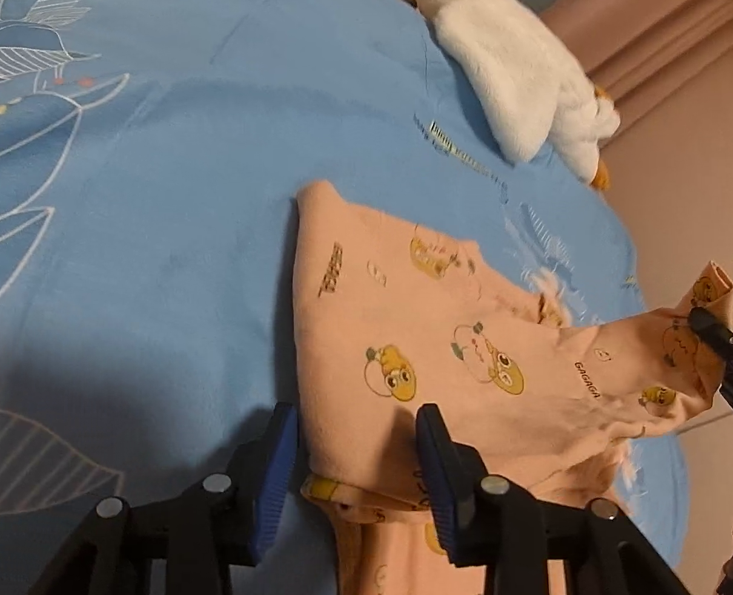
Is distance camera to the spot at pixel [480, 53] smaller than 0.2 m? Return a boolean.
false
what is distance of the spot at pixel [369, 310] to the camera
0.16 m
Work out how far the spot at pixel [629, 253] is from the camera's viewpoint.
0.72 m
